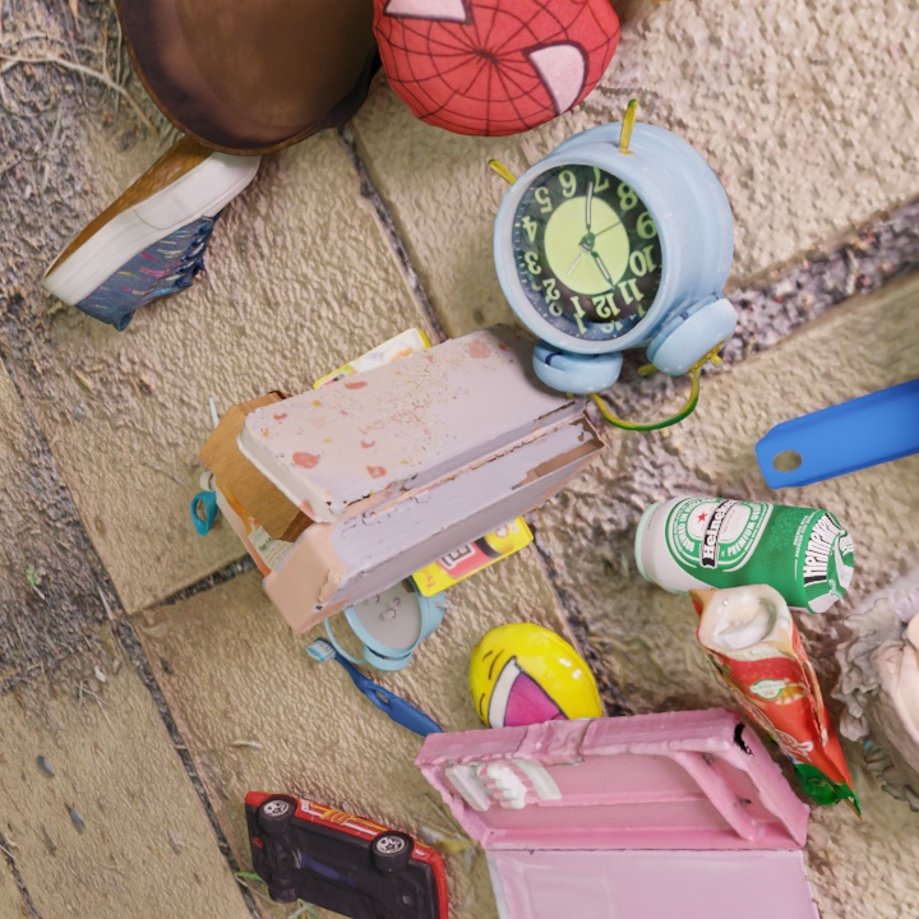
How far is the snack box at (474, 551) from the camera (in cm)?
72.7
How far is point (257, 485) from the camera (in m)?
0.78
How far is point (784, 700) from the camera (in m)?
0.57
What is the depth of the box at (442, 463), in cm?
62.2
